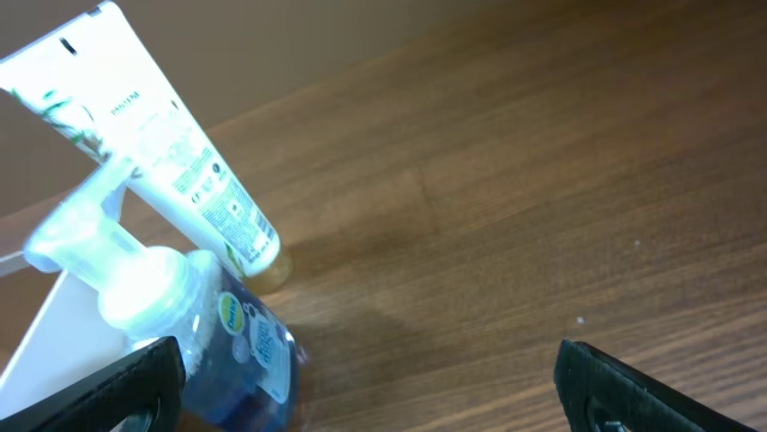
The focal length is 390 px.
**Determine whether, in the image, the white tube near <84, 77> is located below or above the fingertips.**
The white tube near <84, 77> appears above the fingertips in the image.

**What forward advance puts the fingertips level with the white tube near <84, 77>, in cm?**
14.0 cm or so.

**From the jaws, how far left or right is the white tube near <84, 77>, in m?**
It's 0.155 m to the left.

